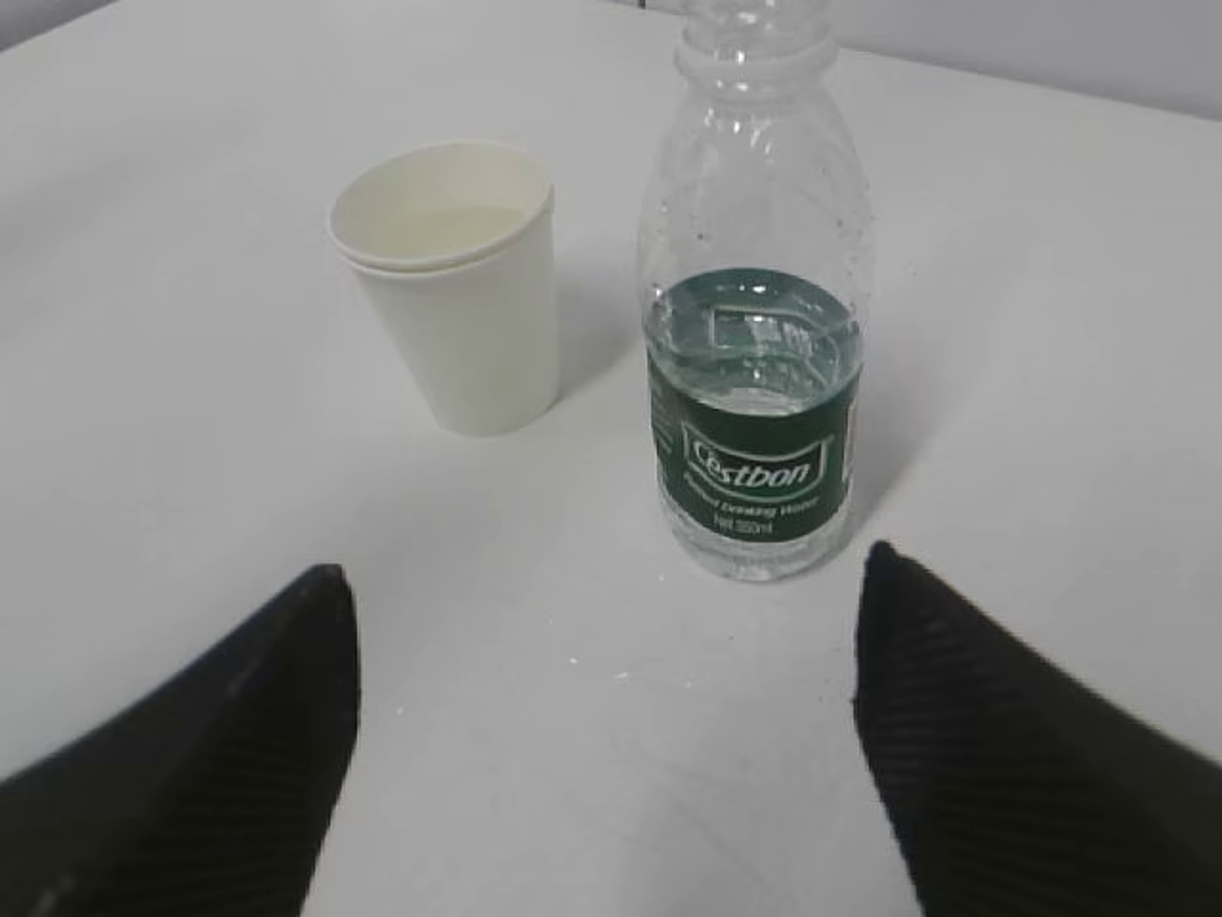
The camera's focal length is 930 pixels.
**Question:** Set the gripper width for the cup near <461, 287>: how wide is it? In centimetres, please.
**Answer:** 6.5

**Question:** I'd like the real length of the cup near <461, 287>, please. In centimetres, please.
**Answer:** 10.4

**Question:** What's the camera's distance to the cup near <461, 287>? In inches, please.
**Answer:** 11.5

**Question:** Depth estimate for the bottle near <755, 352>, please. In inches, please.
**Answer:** 9.0

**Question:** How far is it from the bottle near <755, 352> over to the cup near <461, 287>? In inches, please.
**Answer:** 4.2

